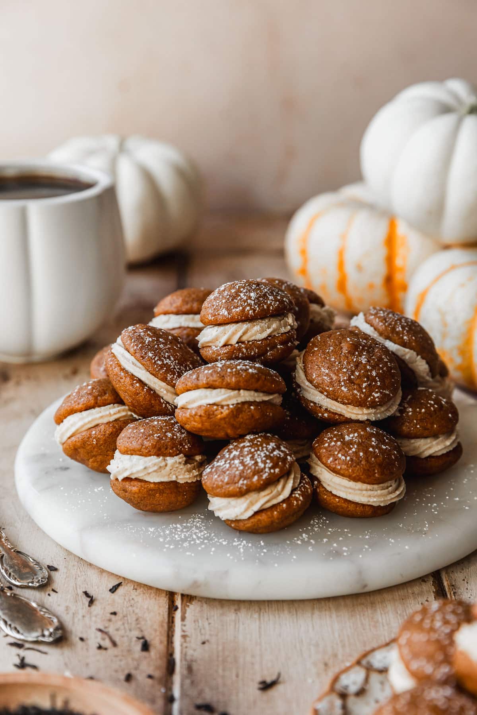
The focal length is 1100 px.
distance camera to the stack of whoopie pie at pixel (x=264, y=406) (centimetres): 50.2
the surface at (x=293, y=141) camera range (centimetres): 101.6
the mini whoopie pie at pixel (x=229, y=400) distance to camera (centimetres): 49.7
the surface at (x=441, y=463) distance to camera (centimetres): 53.9
